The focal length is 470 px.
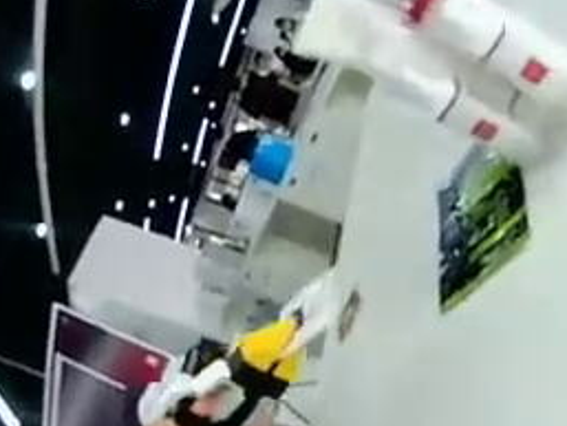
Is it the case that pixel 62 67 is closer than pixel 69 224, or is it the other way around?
pixel 62 67

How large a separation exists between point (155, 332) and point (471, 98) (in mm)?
4729

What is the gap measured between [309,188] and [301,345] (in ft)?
9.23

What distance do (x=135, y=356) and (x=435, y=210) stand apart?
514 millimetres

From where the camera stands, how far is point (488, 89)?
11.05 inches

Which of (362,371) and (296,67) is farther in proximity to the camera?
(296,67)

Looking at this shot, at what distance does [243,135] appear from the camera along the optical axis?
5.18 metres

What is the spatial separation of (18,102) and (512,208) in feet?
11.67

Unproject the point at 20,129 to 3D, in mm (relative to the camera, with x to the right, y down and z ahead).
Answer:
(-2024, -757, 3170)

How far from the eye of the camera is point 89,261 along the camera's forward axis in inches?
184.10

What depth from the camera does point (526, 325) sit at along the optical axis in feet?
0.79

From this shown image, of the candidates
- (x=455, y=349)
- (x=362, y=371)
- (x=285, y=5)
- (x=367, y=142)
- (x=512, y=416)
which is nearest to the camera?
(x=512, y=416)

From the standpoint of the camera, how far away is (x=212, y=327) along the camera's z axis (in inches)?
175.26

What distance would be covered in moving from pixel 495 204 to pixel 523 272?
7.9 cm

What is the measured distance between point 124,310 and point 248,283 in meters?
1.49

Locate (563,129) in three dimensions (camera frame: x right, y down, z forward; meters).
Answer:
(0.187, -0.067, 0.271)

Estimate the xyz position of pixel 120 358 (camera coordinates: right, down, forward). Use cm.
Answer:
(-27.1, 22.8, 69.6)

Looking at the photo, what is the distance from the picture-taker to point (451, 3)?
24.6 cm

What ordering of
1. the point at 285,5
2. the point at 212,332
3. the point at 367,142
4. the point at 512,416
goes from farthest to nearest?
the point at 285,5 → the point at 212,332 → the point at 367,142 → the point at 512,416

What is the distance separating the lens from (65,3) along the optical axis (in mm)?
2987

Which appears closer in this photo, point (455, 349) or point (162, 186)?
point (455, 349)

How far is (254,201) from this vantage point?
11.836 feet

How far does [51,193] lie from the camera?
157.37 inches
